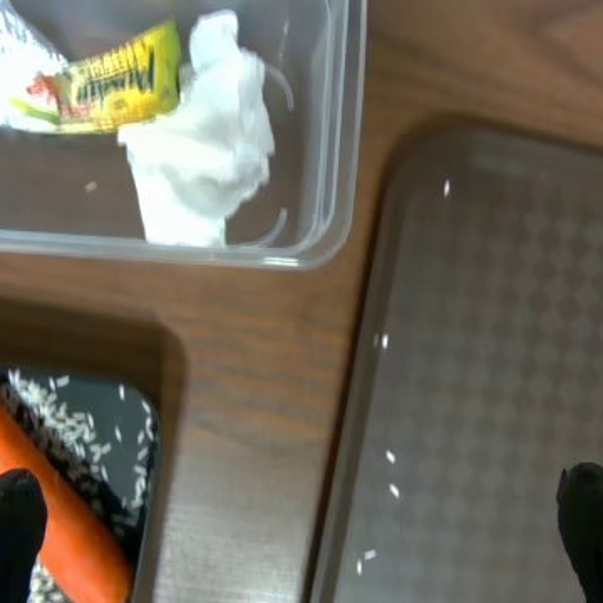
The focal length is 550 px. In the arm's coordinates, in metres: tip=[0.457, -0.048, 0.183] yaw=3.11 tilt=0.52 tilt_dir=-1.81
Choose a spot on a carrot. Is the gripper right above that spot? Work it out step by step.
Carrot: pixel (84, 560)
Where the gripper would land: (258, 385)
Gap right in the picture ≈ -0.080 m
Gap up in the picture ≈ -0.077 m
Picture right, in the arm's axes = (cos(yaw), sin(yaw)) = (cos(3.11), sin(3.11)) = (-1.000, 0.032)
Picture up, in the arm's axes = (-sin(yaw), cos(yaw)) = (-0.032, -1.000)
Move = gap right × picture right + gap up × picture up = -0.080 × (-1.000, 0.032) + (-0.077) × (-0.032, -1.000) = (0.082, 0.074) m
Goal = tip + move = (0.457, -0.048) + (0.082, 0.074) = (0.539, 0.026) m
Length of the move = √(0.082² + 0.074²) = 0.110 m
Lined up (within 0.02 m)? 0.110 ≥ 0.02, so no
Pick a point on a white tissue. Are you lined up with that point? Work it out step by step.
White tissue: pixel (200, 151)
Where the gripper would land: (258, 385)
Gap right in the picture ≈ -0.030 m
Gap up in the picture ≈ 0.114 m
Picture right, in the arm's axes = (cos(yaw), sin(yaw)) = (cos(3.11), sin(3.11)) = (-1.000, 0.032)
Picture up, in the arm's axes = (-sin(yaw), cos(yaw)) = (-0.032, -1.000)
Move = gap right × picture right + gap up × picture up = -0.030 × (-1.000, 0.032) + 0.114 × (-0.032, -1.000) = (0.026, -0.115) m
Goal = tip + move = (0.457, -0.048) + (0.026, -0.115) = (0.483, -0.163) m
Length of the move = √(0.026² + (-0.115)²) = 0.118 m
Lined up (within 0.02 m)? 0.118 ≥ 0.02, so no
